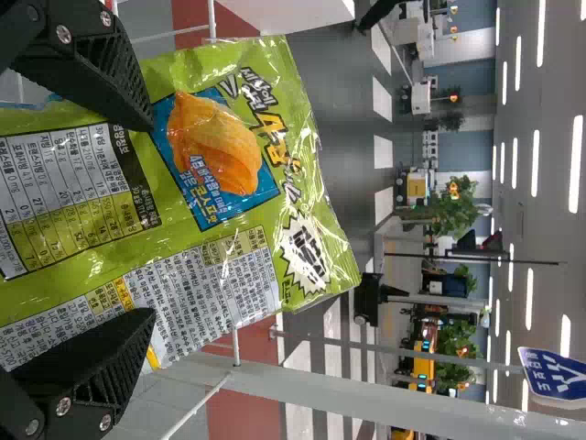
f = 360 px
<question>Give the depth of pixel column 93, row 79 relative to the camera. Measure in centimeters. Format: JSON</question>
<answer>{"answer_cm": 11.9}</answer>
<question>What depth would a depth sensor at the camera report for pixel column 135, row 360 in centimeters? Format: JSON</question>
<answer>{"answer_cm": 13.4}</answer>
<question>Could you estimate how far pixel column 356, row 390 is from the camera in centimeters? Format: JSON</question>
<answer>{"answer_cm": 20.9}</answer>
